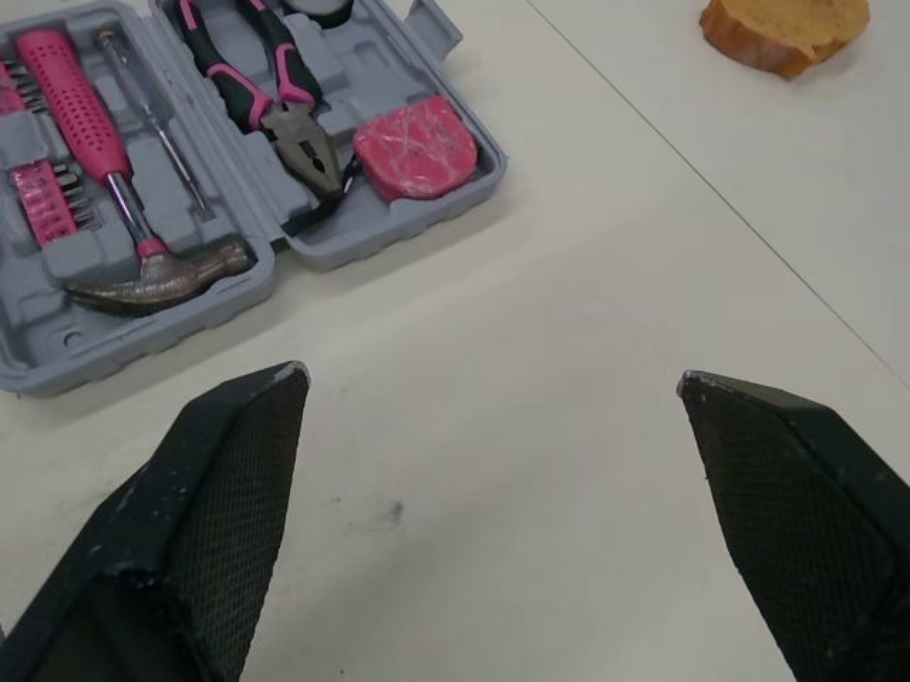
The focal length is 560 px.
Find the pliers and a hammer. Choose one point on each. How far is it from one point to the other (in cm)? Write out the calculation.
Pliers: pixel (304, 145), depth ≈ 28.0 cm
Hammer: pixel (172, 280), depth ≈ 24.1 cm
Difference across the image ≈ 8.6 cm
Depth difference = 28.0 - 24.1 = 3.9 cm
Distance = sqrt(difference across the image^2 + depth difference^2) = sqrt(8.6^2 + 3.9^2) = 9.4 cm
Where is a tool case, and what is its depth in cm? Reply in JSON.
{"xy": [377, 63], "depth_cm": 31.5}
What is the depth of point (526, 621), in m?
0.217
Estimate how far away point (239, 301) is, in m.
0.244
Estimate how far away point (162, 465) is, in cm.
6.4
